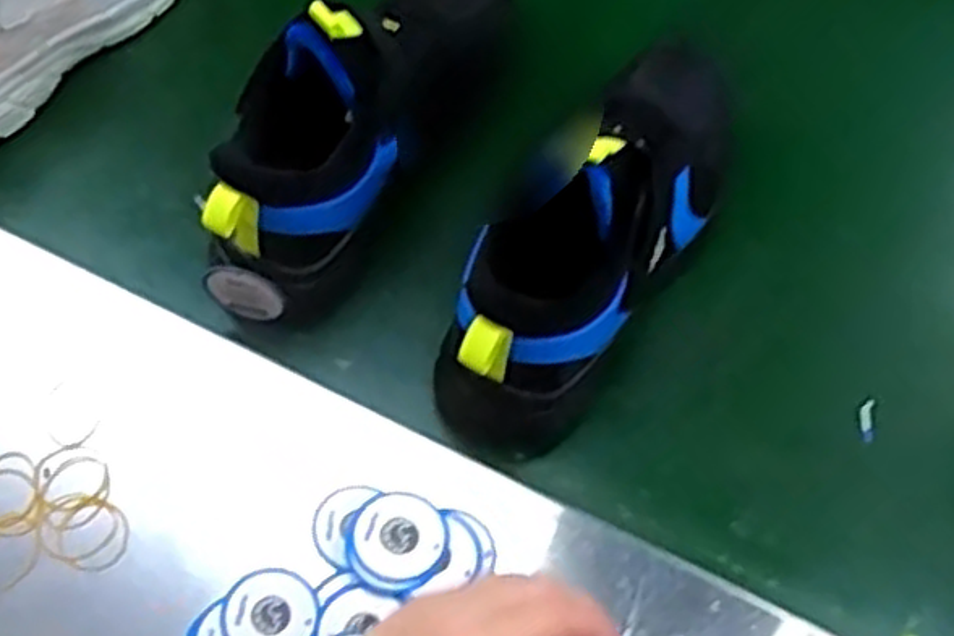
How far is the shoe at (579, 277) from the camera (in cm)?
54.8
